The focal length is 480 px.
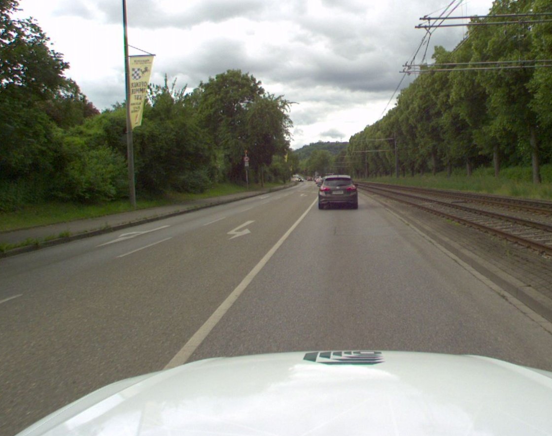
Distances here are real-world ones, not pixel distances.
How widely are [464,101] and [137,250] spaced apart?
118 ft

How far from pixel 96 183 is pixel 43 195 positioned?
2378mm

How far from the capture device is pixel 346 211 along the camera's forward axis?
19.9 metres

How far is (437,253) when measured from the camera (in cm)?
873

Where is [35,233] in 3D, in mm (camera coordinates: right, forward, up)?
(-7126, 15662, -368)

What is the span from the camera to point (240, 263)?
27.9 feet

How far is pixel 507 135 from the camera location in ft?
110

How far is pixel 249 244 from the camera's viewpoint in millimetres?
10621

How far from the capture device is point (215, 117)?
60.1 m

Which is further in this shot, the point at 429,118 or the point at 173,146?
the point at 429,118

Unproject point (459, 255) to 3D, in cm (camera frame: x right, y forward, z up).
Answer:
(335, 841, -67)

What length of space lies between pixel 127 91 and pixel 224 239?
1533 cm

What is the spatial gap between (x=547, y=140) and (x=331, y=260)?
28.2 m

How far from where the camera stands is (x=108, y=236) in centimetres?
1513

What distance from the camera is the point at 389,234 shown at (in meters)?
11.6

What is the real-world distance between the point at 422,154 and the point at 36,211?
5677 cm

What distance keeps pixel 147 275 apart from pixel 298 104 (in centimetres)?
5561

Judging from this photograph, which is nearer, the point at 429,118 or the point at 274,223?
the point at 274,223

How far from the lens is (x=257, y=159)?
6384cm

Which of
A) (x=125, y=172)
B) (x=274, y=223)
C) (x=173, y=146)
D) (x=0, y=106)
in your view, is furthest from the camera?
(x=173, y=146)

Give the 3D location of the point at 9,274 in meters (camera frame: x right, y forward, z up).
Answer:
(-4.53, 9.12, -0.91)

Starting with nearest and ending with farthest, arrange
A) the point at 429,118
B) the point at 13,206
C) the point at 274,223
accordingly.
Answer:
the point at 274,223
the point at 13,206
the point at 429,118

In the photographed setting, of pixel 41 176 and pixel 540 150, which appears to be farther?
pixel 540 150
